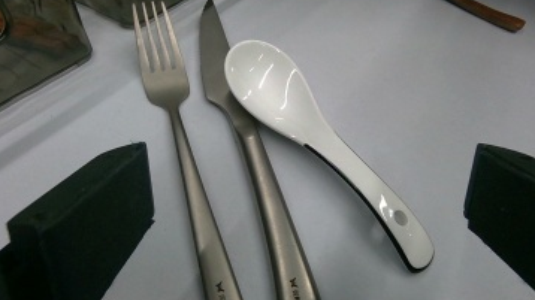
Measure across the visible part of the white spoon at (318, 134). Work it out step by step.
True size: about 13.2 cm
Opposite edges: (232, 48), (432, 247)
Apparent size = sqrt((432 - 232)^2 + (247 - 48)^2) = 282 px
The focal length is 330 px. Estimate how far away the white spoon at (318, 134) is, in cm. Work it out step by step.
Depth = focal length * true size / apparent size = 330 * 13.2 / 282 = 15.4 cm
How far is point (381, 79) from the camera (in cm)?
20.5
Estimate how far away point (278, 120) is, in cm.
15.7
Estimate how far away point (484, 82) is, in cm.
21.5
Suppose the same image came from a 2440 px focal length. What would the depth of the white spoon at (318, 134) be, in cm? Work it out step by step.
Depth = focal length * true size / apparent size = 2440 * 13.2 / 282 = 114.2 cm
